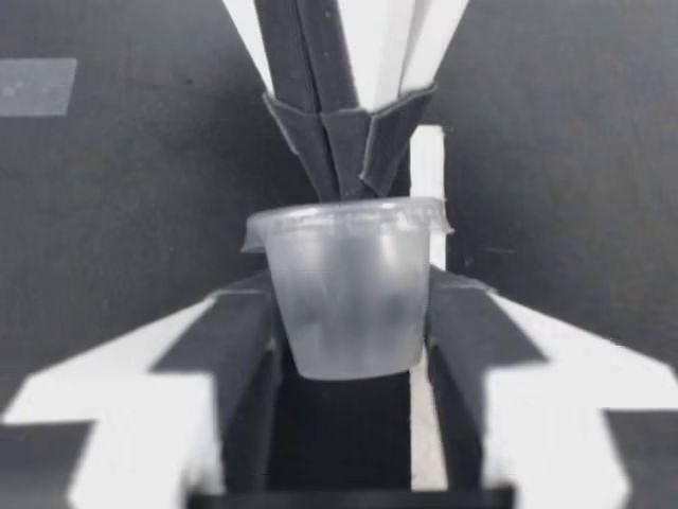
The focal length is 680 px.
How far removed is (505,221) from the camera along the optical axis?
0.17 meters

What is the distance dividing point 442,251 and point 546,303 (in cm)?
2.8

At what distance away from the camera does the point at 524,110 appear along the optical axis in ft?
0.61

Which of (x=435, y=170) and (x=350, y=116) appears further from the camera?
(x=435, y=170)

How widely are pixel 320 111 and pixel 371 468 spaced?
0.270ft

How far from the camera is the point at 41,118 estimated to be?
18.6 centimetres

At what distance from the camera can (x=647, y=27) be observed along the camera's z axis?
0.637ft

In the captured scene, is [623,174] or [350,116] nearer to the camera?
[350,116]

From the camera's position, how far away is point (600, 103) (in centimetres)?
18.6

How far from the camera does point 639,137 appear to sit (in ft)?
0.60

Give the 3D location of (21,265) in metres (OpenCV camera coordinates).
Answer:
(-0.086, 0.004, 0.171)

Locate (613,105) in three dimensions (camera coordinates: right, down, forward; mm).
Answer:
(70, -40, 185)

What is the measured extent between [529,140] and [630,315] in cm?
5.3

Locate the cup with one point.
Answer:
(350,287)

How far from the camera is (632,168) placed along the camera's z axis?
0.18m

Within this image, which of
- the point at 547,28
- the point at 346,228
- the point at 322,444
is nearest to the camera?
the point at 346,228

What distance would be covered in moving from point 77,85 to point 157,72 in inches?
0.88

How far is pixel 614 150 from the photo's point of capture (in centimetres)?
18.1
